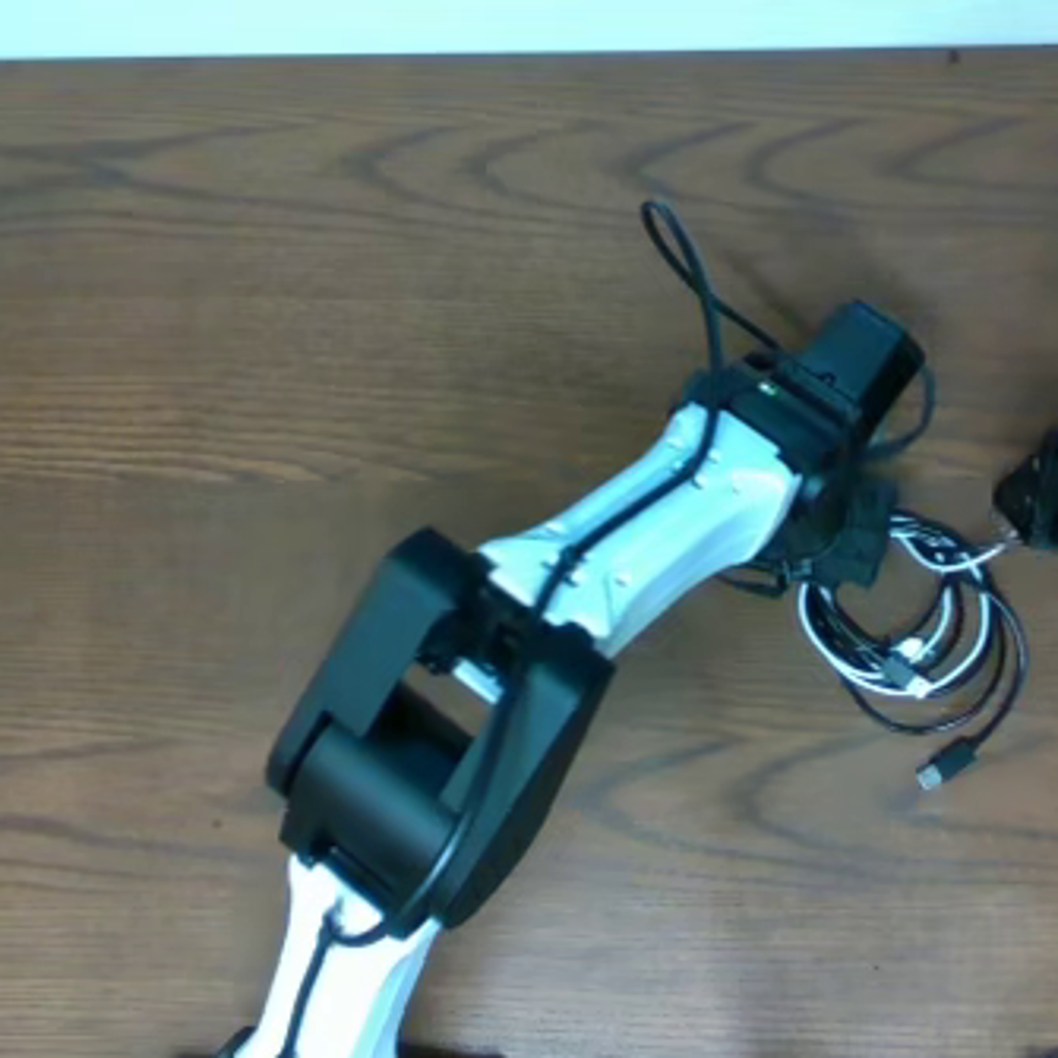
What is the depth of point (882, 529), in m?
0.827
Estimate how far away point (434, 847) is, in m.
0.517
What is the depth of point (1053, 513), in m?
0.767
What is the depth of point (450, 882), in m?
0.515
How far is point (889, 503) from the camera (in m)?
0.830
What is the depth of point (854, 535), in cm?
83.2
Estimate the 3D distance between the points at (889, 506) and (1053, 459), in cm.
10.2
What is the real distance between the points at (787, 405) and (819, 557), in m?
0.171
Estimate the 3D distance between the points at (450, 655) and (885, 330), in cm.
30.1
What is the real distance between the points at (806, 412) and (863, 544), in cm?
17.2
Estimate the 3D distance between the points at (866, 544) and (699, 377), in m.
0.186
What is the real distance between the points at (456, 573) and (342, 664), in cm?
5.4
